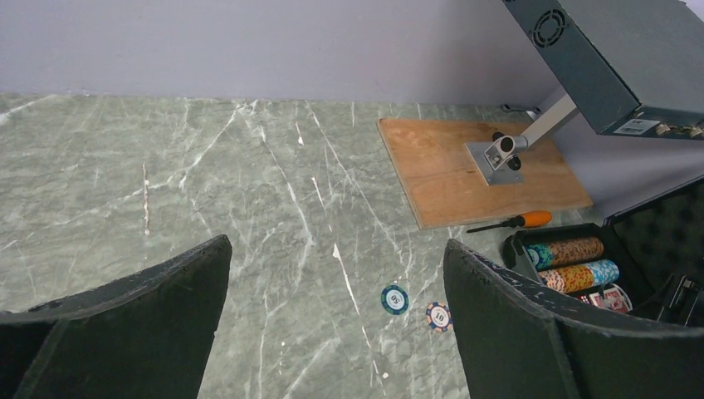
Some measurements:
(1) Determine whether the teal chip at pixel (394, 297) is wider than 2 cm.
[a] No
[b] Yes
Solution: b
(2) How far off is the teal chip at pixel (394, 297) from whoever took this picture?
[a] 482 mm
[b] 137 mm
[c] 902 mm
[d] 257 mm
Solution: a
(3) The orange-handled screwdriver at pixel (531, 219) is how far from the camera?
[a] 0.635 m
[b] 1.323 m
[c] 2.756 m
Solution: a
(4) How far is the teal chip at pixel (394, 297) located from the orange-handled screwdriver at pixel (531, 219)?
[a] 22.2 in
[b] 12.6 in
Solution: b
